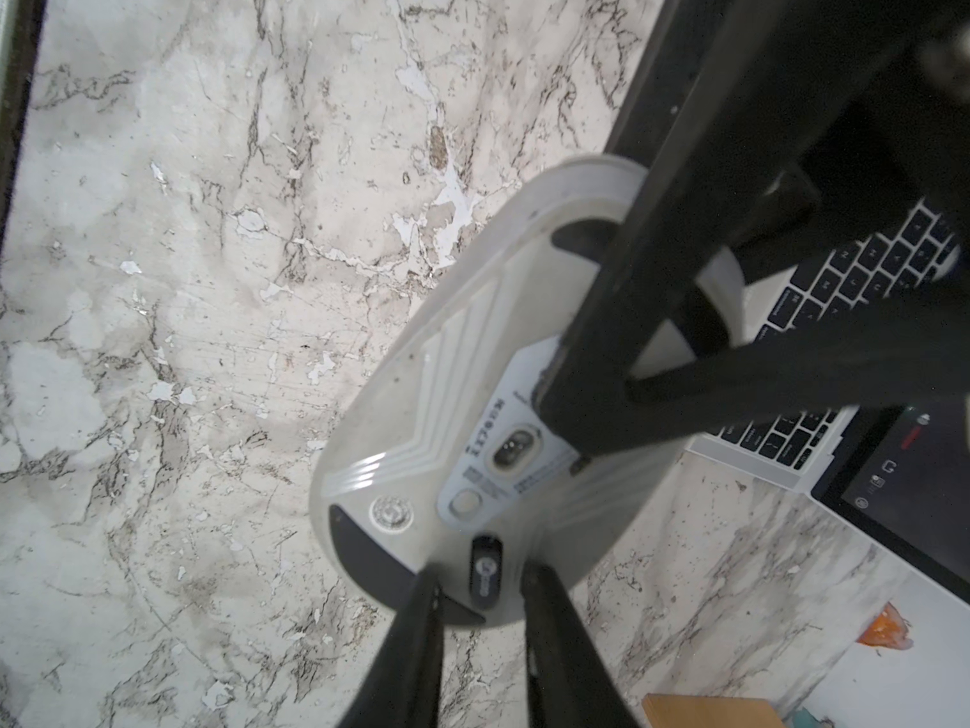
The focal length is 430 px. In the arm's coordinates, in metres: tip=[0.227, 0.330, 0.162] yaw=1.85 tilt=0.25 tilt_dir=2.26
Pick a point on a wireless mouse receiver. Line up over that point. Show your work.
Wireless mouse receiver: pixel (485, 570)
Spot straight below the gripper: (476, 598)
Offset right in the picture ≈ 0.002 m
Offset up in the picture ≈ 0.010 m
Picture right, in the arm's axes = (cos(yaw), sin(yaw)) = (cos(1.85), sin(1.85)) = (-0.276, 0.961)
Picture up, in the arm's axes = (-sin(yaw), cos(yaw)) = (-0.961, -0.276)
Move = offset right × picture right + offset up × picture up = 0.002 × (-0.276, 0.961) + 0.010 × (-0.961, -0.276) = (-0.010, -0.001) m
Target = tip + move = (0.227, 0.330) + (-0.010, -0.001) = (0.217, 0.329) m
Distance to move = √((-0.010)² + (-0.001)²) = 0.010 m
Lined up to begin with (within 0.02 m)? 0.010 < 0.02, so yes
